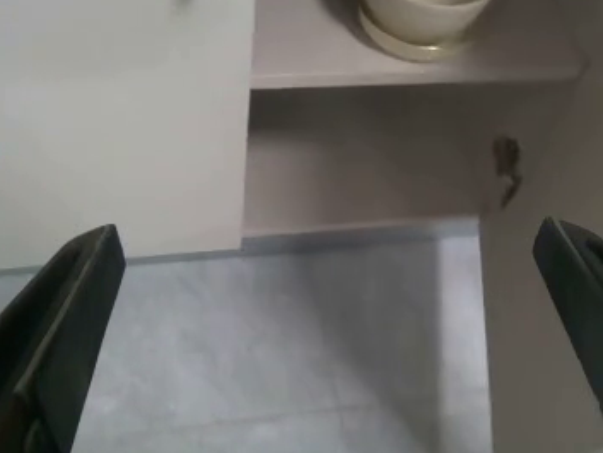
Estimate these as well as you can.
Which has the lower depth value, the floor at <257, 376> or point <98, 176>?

point <98, 176>

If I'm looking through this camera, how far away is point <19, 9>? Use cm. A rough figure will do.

45

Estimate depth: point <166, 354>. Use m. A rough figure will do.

0.83

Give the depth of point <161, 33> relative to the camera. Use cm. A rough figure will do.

49

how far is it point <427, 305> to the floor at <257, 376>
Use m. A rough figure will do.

0.31

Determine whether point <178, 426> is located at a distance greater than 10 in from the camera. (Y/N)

Y.

